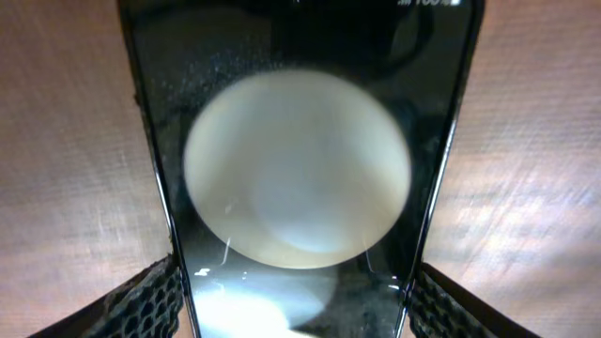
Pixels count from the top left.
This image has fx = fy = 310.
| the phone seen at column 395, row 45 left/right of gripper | right |
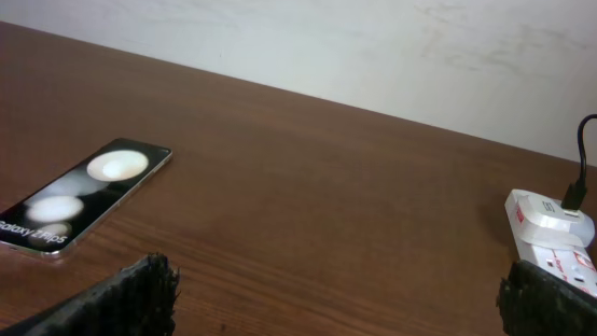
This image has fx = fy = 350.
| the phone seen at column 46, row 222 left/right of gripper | left |
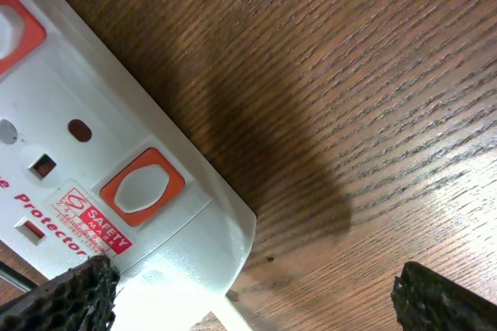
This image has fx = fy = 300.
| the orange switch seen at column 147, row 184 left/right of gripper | left |
